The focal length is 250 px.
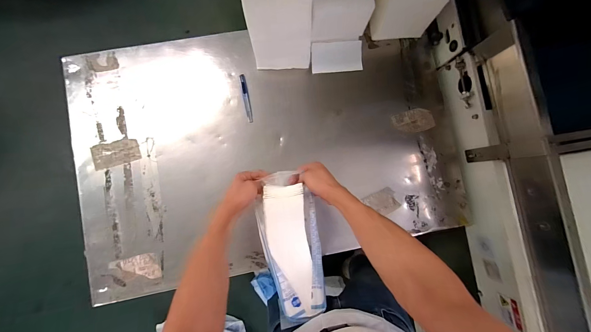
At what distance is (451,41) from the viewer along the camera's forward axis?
729 millimetres

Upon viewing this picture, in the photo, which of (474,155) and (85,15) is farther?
(85,15)

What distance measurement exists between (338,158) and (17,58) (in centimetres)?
200.8

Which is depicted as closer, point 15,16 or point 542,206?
point 542,206

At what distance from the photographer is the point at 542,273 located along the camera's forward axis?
63.2 centimetres

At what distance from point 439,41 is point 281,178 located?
651mm

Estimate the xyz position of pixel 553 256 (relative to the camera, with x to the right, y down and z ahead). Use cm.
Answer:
(60.7, 21.3, 58.9)

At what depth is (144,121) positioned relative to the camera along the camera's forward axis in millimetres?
715

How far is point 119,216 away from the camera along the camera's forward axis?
69.3 centimetres

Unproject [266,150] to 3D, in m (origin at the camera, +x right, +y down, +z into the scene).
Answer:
(-0.086, -0.047, 0.739)

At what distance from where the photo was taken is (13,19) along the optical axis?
4.707ft

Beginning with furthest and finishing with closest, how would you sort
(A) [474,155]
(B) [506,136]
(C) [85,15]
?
(C) [85,15] > (A) [474,155] > (B) [506,136]

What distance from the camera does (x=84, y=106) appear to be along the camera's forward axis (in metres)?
0.703

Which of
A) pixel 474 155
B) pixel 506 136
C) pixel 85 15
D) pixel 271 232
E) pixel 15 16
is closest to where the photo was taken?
pixel 271 232

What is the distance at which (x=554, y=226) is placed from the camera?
22.57 inches

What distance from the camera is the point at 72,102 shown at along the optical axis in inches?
27.52

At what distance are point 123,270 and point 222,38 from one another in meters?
0.705

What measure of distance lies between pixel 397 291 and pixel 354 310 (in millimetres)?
180

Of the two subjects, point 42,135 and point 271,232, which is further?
point 42,135

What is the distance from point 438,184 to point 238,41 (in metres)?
0.739

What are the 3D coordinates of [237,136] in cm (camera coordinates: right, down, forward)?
(-17.0, -8.7, 73.9)

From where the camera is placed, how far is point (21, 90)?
1.493m

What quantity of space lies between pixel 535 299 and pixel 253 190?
0.791 m
